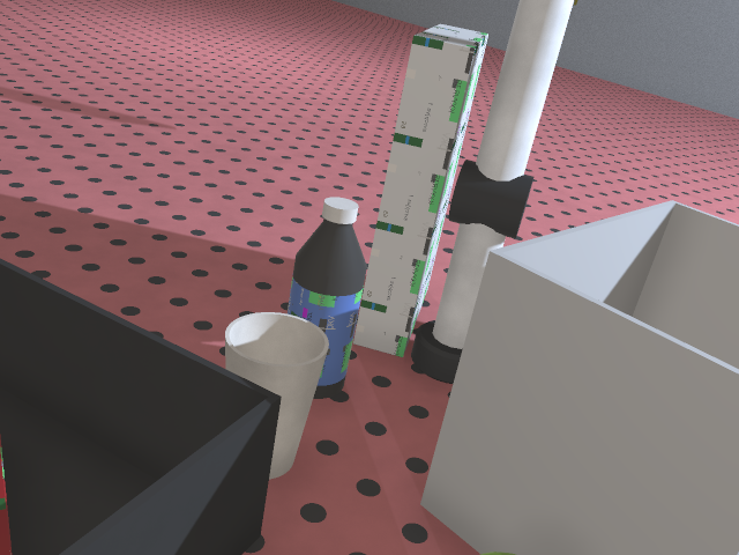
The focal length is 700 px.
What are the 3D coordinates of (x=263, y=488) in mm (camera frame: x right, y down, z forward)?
(-71, 141, 471)

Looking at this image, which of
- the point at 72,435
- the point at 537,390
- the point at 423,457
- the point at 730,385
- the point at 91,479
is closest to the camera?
the point at 730,385

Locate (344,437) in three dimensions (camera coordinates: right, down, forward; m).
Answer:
(-0.022, 0.139, 0.610)

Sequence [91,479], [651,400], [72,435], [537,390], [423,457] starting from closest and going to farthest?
[651,400], [537,390], [91,479], [72,435], [423,457]

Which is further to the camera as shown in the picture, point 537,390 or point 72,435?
point 72,435

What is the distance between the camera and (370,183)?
1.280 meters

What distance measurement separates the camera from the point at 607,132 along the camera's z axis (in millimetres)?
2190

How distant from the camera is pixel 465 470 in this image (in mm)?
512

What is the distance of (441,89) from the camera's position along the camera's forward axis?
0.633 m

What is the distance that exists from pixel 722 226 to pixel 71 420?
22.92 inches

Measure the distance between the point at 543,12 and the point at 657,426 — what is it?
377mm

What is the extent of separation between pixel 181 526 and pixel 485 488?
0.718 ft

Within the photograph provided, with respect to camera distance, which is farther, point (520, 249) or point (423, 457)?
point (423, 457)

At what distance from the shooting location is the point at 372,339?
2.452 feet

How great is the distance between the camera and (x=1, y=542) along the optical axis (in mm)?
407

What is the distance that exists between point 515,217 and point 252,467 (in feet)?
1.100

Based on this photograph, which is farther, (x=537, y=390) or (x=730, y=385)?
(x=537, y=390)

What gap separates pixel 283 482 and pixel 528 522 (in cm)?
18.8

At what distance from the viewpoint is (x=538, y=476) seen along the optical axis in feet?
1.532

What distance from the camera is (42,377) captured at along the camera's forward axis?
55.2cm

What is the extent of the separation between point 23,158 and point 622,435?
988 mm

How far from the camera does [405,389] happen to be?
69.6 cm

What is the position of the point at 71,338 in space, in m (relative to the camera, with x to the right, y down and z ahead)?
(-0.221, 0.045, 0.519)
